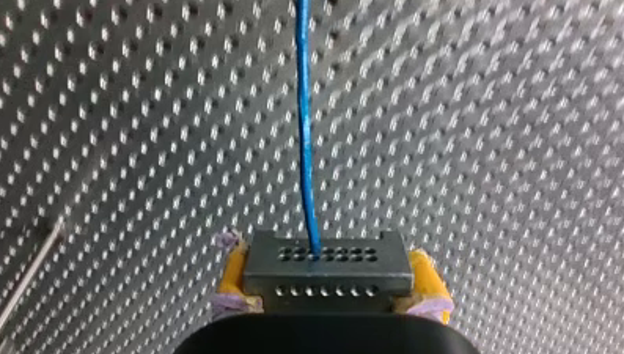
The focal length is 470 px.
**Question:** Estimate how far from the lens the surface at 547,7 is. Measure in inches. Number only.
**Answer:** 10.7

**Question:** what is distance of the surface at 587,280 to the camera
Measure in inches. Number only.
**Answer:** 16.3

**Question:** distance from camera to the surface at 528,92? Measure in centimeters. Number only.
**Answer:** 30.4

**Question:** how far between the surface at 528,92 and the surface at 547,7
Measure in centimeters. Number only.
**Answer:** 5.3

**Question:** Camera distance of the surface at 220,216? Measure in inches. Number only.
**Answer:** 14.3

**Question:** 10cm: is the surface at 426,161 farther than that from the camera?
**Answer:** yes

